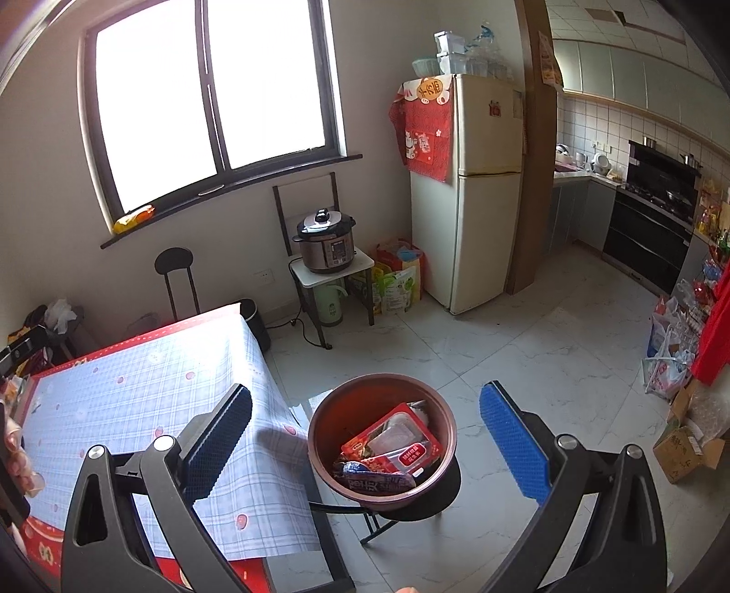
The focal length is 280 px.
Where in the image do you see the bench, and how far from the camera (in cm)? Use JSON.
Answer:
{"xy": [137, 388], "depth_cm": 50.6}

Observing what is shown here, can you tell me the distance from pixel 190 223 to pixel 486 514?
189.7 cm

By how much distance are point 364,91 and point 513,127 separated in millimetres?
841

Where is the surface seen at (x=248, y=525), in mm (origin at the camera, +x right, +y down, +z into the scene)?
(-155, 300, 268)

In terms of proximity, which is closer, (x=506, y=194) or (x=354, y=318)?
(x=506, y=194)

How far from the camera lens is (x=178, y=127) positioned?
104.0 cm

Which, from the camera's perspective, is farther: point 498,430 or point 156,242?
point 156,242

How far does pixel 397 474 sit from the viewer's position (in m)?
0.378

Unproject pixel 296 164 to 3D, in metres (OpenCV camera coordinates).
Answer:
(-0.384, -0.799, 1.452)

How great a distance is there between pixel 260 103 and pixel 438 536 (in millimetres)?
2184

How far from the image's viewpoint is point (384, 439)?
0.474 metres

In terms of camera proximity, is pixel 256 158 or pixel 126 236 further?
pixel 256 158

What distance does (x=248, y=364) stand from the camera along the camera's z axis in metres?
0.537

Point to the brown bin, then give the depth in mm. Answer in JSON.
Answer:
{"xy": [382, 440], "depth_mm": 473}

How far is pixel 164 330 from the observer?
68.0cm

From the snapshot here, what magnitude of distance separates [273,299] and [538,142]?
6.194 ft

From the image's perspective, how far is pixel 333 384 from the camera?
136.7 centimetres

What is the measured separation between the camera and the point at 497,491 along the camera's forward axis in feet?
2.721

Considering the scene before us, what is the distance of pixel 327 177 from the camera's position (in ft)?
4.839
